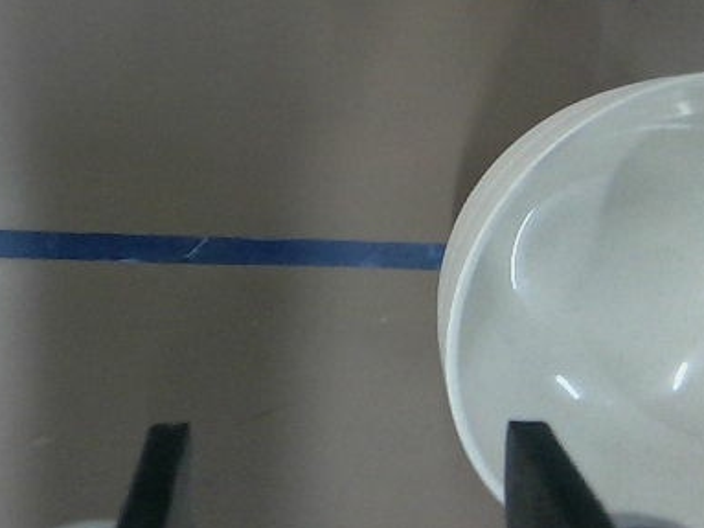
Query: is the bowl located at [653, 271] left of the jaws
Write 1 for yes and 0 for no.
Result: 0
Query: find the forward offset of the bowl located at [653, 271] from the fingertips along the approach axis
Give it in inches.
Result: 6 in
